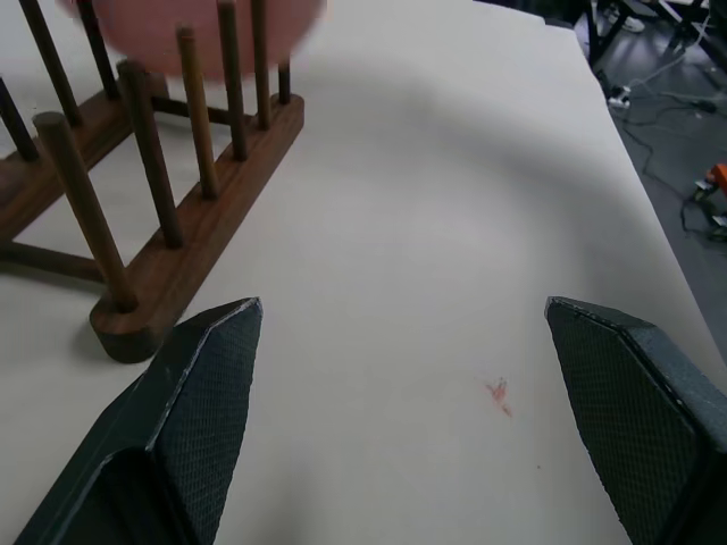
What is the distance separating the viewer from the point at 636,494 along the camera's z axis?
7.0 centimetres

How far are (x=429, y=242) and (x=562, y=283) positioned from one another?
72 mm

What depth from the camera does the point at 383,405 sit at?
0.563ft

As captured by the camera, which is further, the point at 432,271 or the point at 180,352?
the point at 432,271

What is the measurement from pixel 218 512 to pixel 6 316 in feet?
0.544

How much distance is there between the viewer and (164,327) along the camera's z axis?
178mm

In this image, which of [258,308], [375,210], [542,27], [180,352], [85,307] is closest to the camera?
[180,352]

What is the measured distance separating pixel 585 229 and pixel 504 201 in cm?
5.1

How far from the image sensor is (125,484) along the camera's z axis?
0.056m

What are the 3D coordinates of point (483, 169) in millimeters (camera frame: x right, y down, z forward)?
(81, -71, 301)

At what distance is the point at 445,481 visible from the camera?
0.504 feet

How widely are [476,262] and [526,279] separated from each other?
27 mm

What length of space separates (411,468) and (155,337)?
10.8 centimetres

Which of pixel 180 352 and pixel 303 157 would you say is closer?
pixel 180 352

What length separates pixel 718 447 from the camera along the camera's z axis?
0.056 m

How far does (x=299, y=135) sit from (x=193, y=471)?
0.272 meters

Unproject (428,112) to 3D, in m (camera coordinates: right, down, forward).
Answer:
(0.051, -0.126, 0.347)

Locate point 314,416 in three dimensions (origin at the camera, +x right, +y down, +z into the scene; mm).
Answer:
(-18, 52, 165)

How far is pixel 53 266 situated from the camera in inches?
7.49

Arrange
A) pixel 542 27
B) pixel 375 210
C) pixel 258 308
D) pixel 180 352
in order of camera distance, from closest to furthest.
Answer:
pixel 180 352, pixel 258 308, pixel 375 210, pixel 542 27

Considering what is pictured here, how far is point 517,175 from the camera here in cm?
30.1

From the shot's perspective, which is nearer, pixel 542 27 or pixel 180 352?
pixel 180 352

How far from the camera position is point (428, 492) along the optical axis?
151mm
